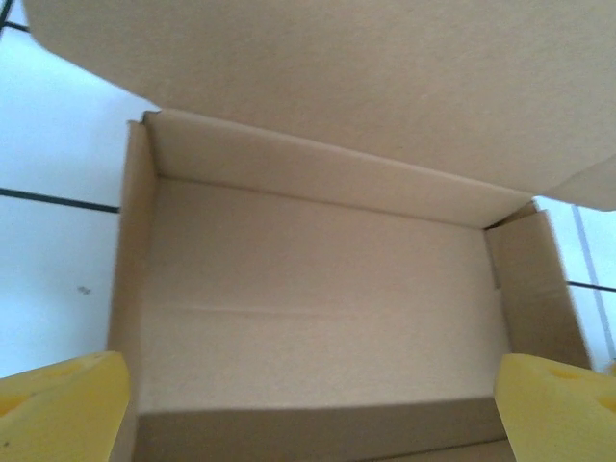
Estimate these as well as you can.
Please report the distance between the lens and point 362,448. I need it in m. around 0.221 meters
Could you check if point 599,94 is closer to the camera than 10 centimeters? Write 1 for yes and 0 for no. 0
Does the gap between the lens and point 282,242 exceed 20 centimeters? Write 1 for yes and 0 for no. 1
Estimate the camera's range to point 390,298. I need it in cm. around 26.3 centimeters
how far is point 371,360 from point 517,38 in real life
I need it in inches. around 7.4 inches
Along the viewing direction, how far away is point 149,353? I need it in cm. around 19.1 centimeters
